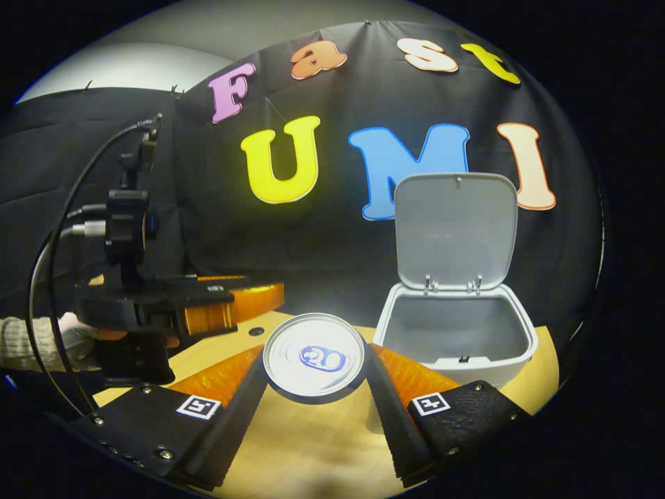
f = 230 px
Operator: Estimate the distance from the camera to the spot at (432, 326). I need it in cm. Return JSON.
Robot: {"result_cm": 33.3}
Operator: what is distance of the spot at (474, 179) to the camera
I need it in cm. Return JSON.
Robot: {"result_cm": 24.4}
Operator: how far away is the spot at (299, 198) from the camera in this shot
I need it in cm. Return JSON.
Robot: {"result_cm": 60.0}
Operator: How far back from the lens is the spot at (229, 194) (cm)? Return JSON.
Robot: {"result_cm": 64.9}
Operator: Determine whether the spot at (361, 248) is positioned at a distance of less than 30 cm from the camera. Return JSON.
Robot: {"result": false}
